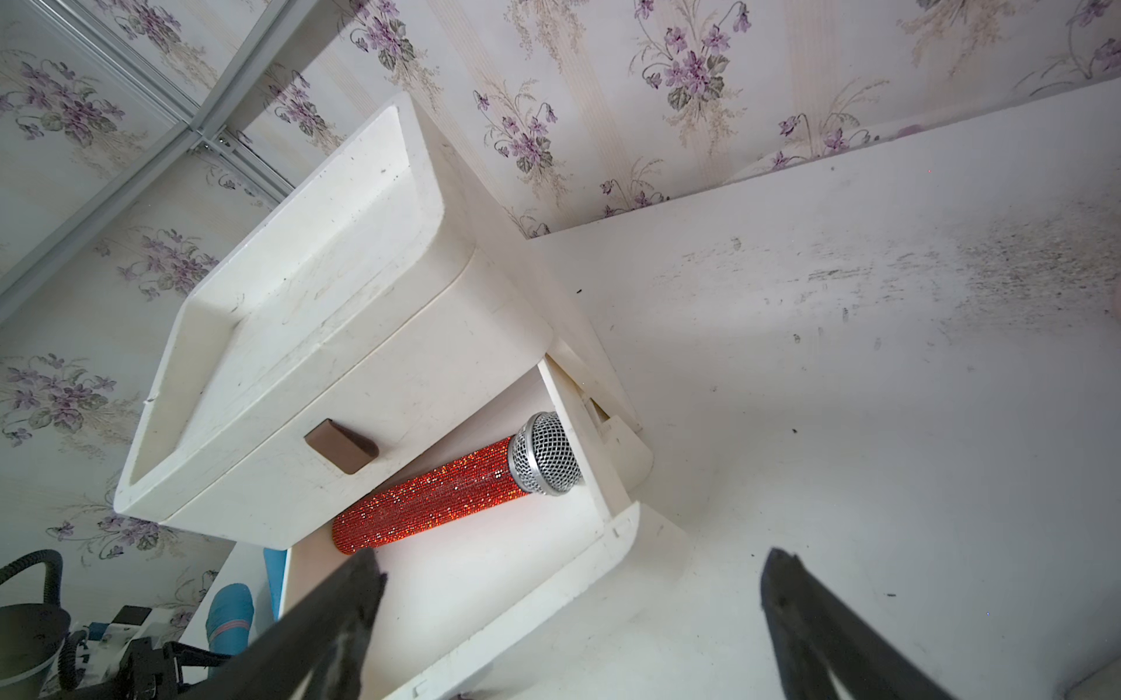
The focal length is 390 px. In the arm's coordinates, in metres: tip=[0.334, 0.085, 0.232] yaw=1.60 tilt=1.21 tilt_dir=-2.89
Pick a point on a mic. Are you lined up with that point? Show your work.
Mic: at (449, 493)
Spot straight below the gripper: (750, 649)
Error right in the image ≈ -0.156 m
Error up in the image ≈ 0.080 m
Image right, in the arm's axes = (cos(yaw), sin(yaw)) = (cos(1.60), sin(1.60)) = (-0.029, 1.000)
Image up, in the arm's axes = (-sin(yaw), cos(yaw)) = (-1.000, -0.029)
Move = error right × image right + error up × image up = -0.156 × (-0.029, 1.000) + 0.080 × (-1.000, -0.029) = (-0.075, -0.158) m
Goal = tip + move = (0.334, 0.085) + (-0.075, -0.158) = (0.259, -0.073) m
Distance to move = √((-0.075)² + (-0.158)²) = 0.175 m
Lined up (within 0.02 m)? 0.175 ≥ 0.02, so no
